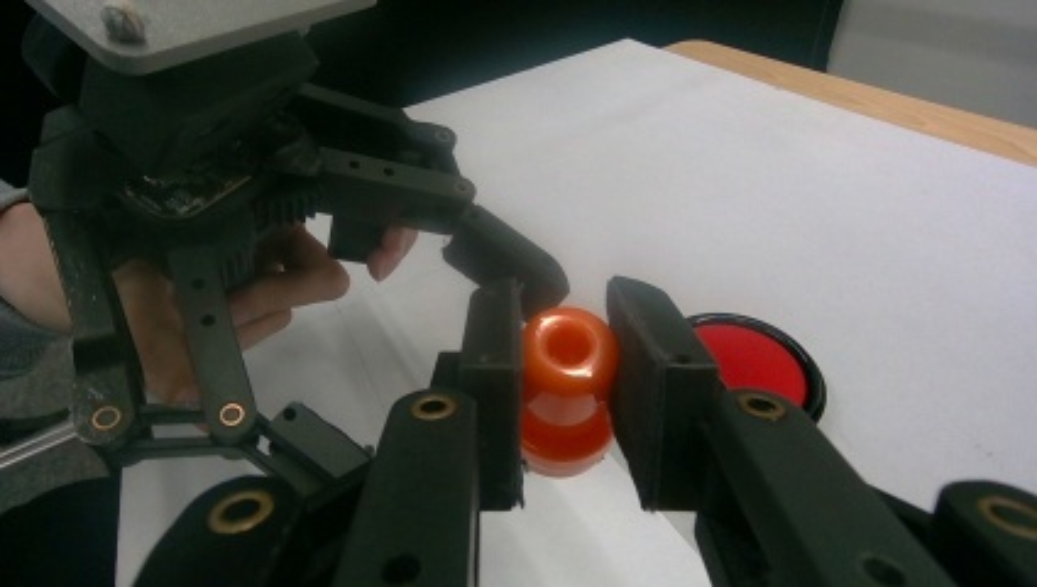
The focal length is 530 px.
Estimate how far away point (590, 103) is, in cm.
45.2
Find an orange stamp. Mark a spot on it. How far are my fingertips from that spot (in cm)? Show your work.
Where the fingertips would meet: at (559, 323), depth: about 11.2 cm
Orange stamp: at (568, 387), depth: about 8.9 cm
Forward = object depth - fingertip depth = 8.9 - 11.2 = -2.3 cm
Right of the fingertips: about 0.0 cm
Down from the fingertips: about 0.9 cm
Distance = sqrt(forward^2 + right^2 + down^2) = sqrt((-2.3)^2 + 0.0^2 + 0.9^2) = 2.5 cm
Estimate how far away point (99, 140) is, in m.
0.12
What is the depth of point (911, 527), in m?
0.06
